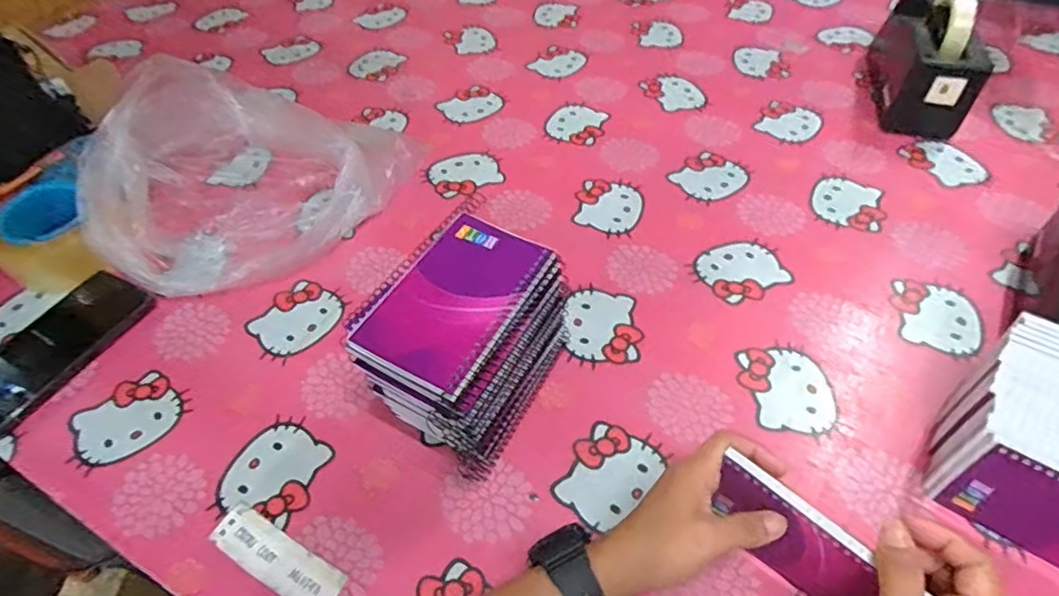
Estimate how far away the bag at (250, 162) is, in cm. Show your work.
Endpoints: (108, 110), (385, 205)
True span: about 30.6 cm
Span in the image = sqrt((385 - 108)^2 + (205 - 110)^2) = 293 px
Focal length: about 590 px
Depth = focal length * true span / span in the image = 590 * 30.6 / 293 = 61.6 cm
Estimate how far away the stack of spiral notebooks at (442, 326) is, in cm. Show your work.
Endpoints: (547, 247), (397, 417)
True span: about 17.2 cm
Span in the image = sqrt((547 - 397)^2 + (417 - 247)^2) = 227 px
Depth = focal length * true span / span in the image = 590 * 17.2 / 227 = 44.7 cm
